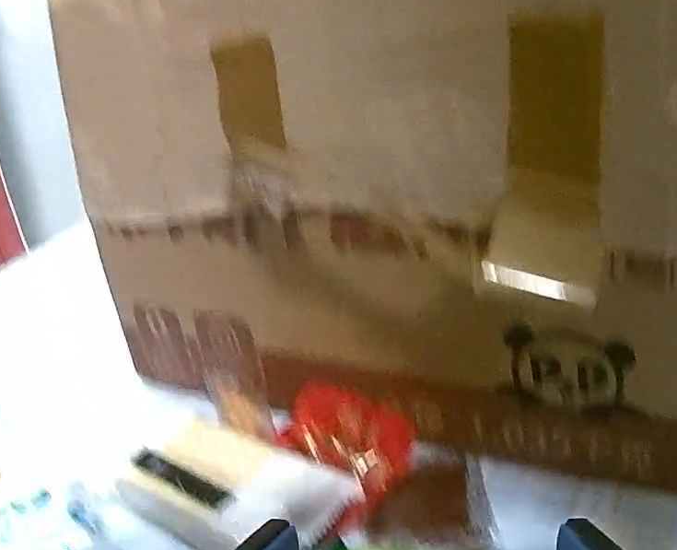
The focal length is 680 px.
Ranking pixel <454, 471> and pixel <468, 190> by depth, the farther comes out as pixel <454, 471>.
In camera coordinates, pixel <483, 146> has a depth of 22 cm.
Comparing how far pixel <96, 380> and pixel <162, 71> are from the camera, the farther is pixel <96, 380>.
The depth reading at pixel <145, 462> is 28 cm.
